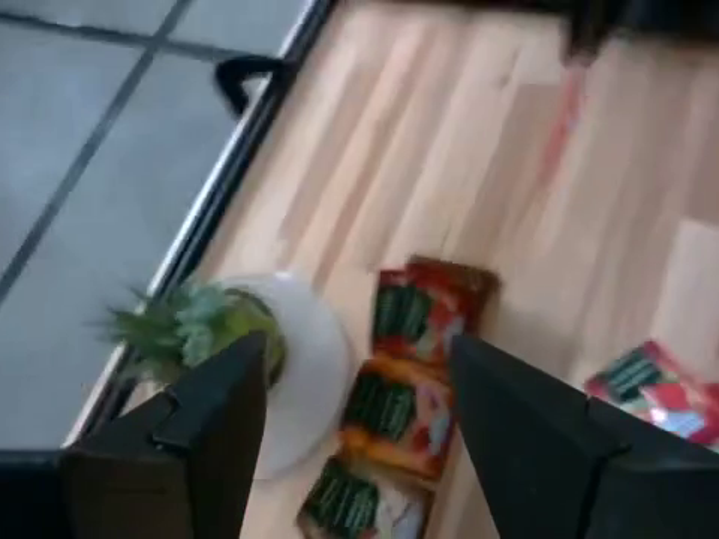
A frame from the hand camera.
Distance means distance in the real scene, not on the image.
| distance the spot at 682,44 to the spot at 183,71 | 174 centimetres |
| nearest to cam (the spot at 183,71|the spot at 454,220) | the spot at 454,220 |
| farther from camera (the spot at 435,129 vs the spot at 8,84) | the spot at 8,84 |
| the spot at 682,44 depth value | 47 centimetres |
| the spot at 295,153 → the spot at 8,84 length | 222 centimetres |
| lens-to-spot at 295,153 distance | 52 centimetres |
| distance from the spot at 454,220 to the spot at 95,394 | 38 centimetres |
